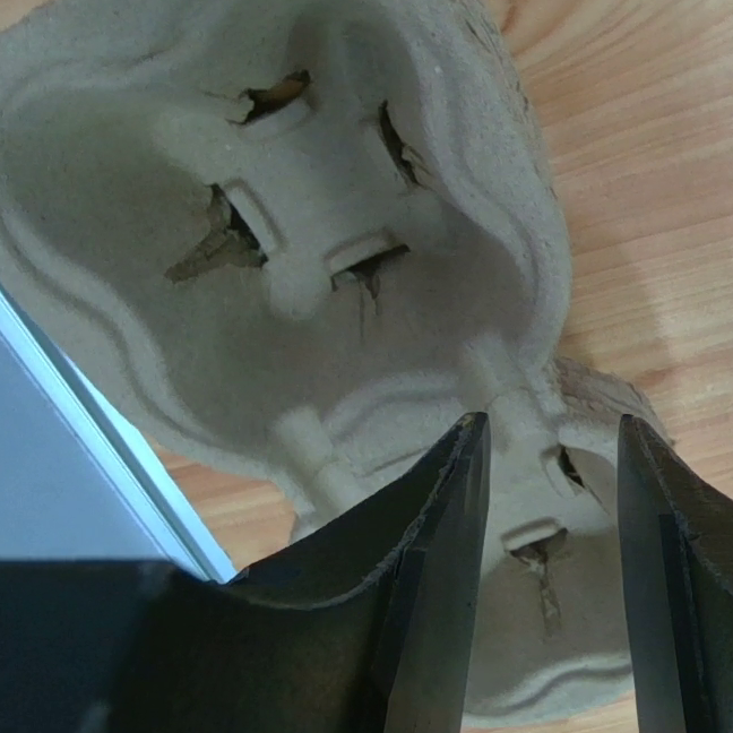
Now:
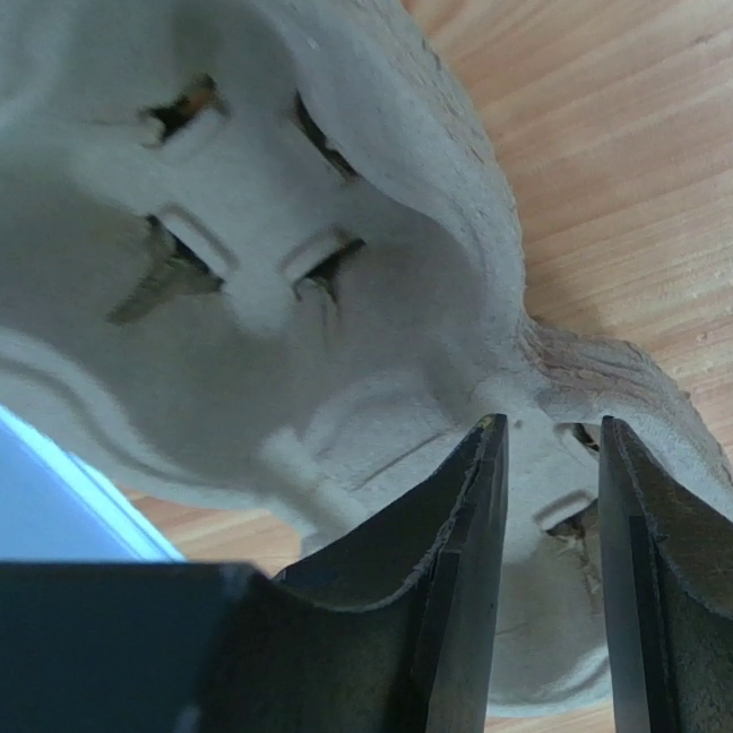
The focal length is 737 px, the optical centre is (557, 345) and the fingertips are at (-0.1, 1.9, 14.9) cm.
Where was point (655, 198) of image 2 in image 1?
[713, 220]
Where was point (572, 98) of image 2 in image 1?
[649, 119]
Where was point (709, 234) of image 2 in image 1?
out of view
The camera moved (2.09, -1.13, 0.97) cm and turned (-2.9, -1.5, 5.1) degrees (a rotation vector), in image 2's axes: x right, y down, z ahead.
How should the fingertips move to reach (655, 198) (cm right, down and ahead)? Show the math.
Match in image 1: (713, 220)
Lens distortion: small
Without the rotation = (713, 220) rotated by (2.9, 1.5, -5.1) degrees = (721, 166)
Disparity in x = 721 − 655 = 66 px
Pixels from centre = 721 − 557 = 164 px
Depth = (focal length × move right − pixels from centre × move ahead) / disparity = (737 × 2.09 − 164 × 0.97) / 66 = (1540.33 − 159.08) / 66 = 1381.25 / 66 = 20.9 cm
Right of the camera = (x − centre x) × depth / focal length = (655 − 557) × 20.9 / 737 = 2.8 cm
Down from the camera = (y − centre y) × depth / focal length = (198 − 345) × 20.9 / 737 = -4.2 cm
Offset = (right, down, depth) − fingertips = (2.8, -4.2, 20.9) − (-0.1, 1.9, 14.9) = (2.9, -6.1, 6.0) cm
Between the fingers? no
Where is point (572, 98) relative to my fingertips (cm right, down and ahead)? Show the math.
Match in image 1: (649, 119)
Lens distortion: small
Without the rotation = (649, 119) rotated by (2.9, 1.5, -5.1) degrees = (648, 68)
Disparity in x = 648 − 572 = 76 px
Pixels from centre = 648 − 557 = 91 px
Depth = (focal length × move right − pixels from centre × move ahead) / disparity = (737 × 2.09 − 91 × 0.97) / 76 = (1540.33 − 88.27) / 76 = 1452.06 / 76 = 19.1 cm
Right of the camera = (x − centre x) × depth / focal length = (572 − 557) × 19.1 / 737 = 0.4 cm
Down from the camera = (y − centre y) × depth / focal length = (98 − 345) × 19.1 / 737 = -6.4 cm
Offset = (right, down, depth) − fingertips = (0.4, -6.4, 19.1) − (-0.1, 1.9, 14.9) = (0.5, -8.3, 4.2) cm
Between the fingers? no
